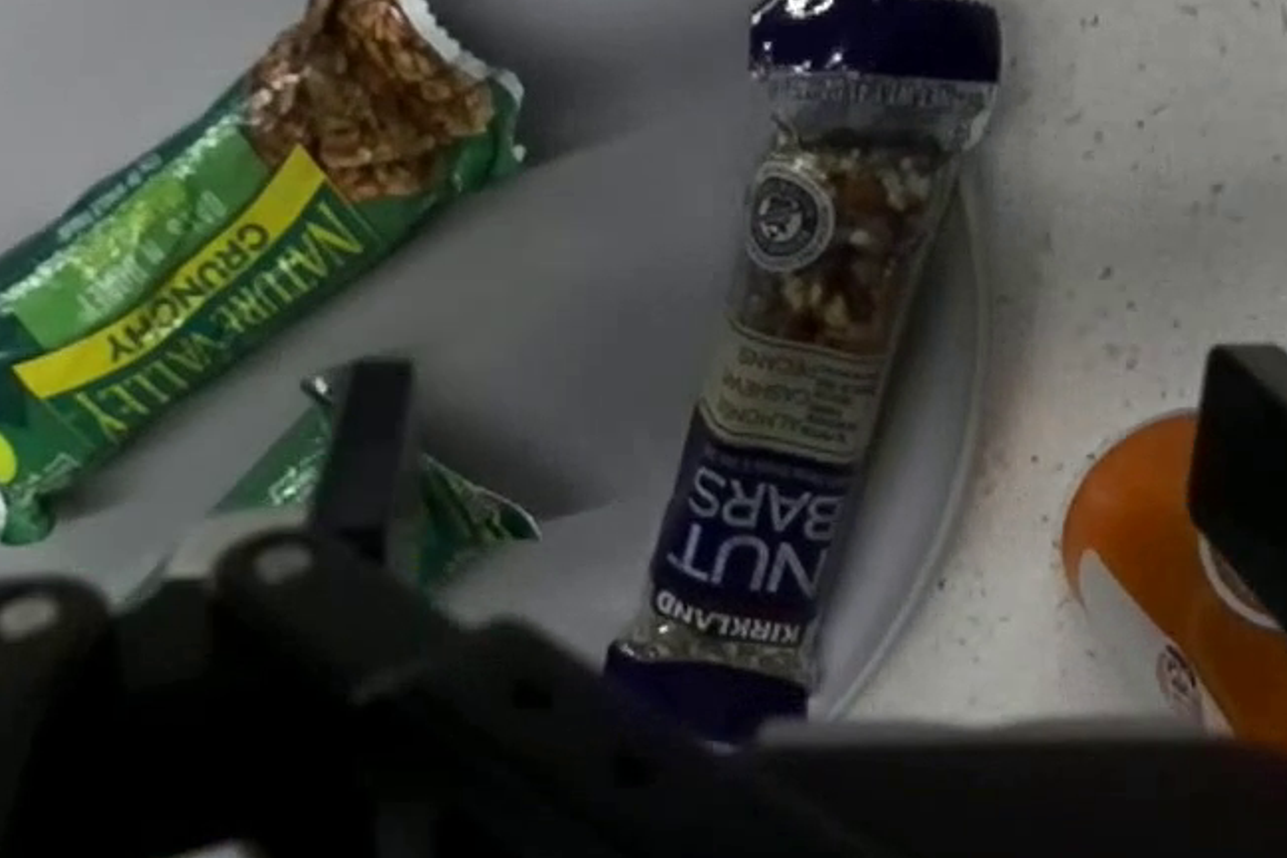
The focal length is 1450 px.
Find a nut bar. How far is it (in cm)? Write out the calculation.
Position in the image: (350, 138)
Opposite edges: (140, 157), (271, 334)
Size in pixels = sqrt((271 - 140)**2 + (334 - 157)**2) = 220 px
Real size ~ 3.9 cm
Distance = focal length * real size / size in pixels = 1450 * 3.9 / 220 = 25.7 cm
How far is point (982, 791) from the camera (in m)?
0.089
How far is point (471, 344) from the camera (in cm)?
29.3
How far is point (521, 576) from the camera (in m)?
0.310
